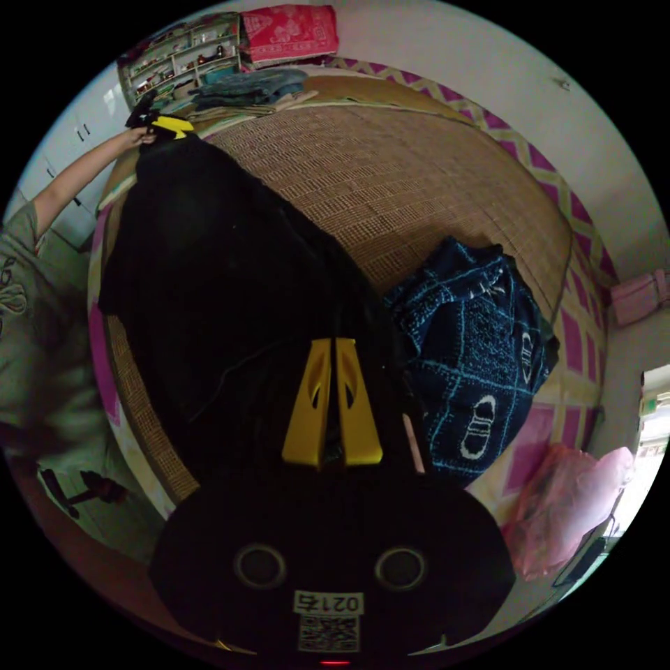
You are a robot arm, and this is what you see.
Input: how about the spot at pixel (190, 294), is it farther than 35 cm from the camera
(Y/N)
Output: N
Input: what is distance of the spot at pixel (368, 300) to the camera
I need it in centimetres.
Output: Looks like 20 cm.
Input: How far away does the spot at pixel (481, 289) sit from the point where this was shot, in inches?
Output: Somewhere near 9 in.
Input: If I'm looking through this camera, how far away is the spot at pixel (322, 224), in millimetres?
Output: Estimated at 272 mm.
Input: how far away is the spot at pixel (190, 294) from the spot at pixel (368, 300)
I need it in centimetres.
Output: Somewhere around 22 cm.
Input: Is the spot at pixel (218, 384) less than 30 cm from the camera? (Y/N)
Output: Y
